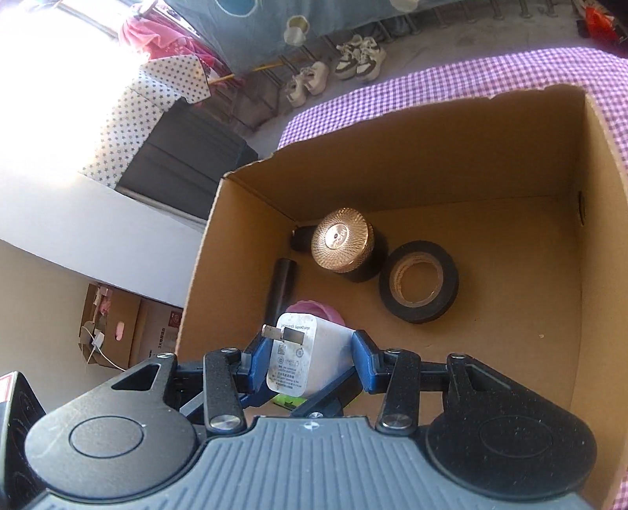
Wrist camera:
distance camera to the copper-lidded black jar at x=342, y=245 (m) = 0.239
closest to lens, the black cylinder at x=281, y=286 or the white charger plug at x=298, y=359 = white charger plug
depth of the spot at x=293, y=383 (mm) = 113
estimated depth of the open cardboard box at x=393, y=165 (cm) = 20.3
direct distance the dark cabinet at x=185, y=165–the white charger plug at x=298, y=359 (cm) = 111.0
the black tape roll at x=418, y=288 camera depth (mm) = 226
